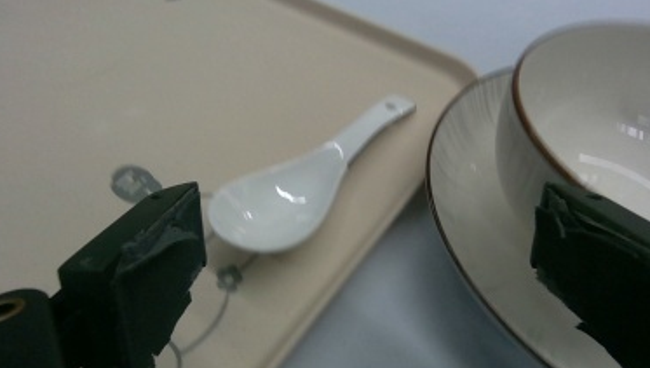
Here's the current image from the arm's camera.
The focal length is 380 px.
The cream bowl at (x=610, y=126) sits 158 mm from the camera.
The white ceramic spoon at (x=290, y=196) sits 179 mm from the camera.
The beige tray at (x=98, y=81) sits 242 mm from the camera.
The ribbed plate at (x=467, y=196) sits 171 mm from the camera.
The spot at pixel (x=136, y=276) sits 66 mm from the camera.
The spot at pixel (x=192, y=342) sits 147 mm from the camera.
